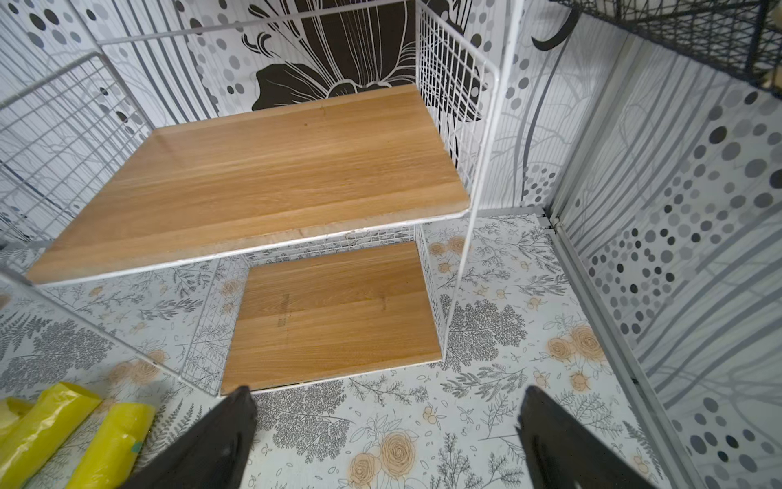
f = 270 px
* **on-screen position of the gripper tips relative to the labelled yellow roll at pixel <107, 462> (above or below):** above
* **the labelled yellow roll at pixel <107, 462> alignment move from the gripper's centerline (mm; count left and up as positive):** +296, -232
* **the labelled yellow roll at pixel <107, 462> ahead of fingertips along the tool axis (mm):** 97
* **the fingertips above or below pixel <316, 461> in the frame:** above
